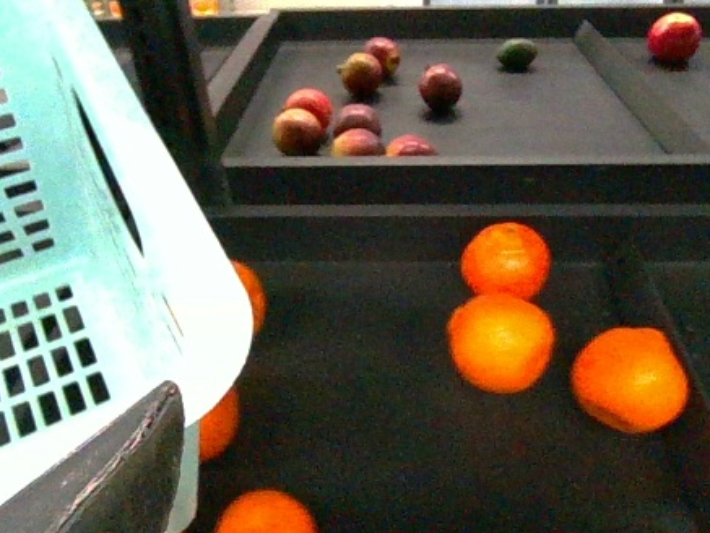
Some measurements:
the basket near (x=20, y=241) z distance from camera: 415 millimeters
the basket near (x=20, y=241) sideways distance from gripper: left 251 millimeters
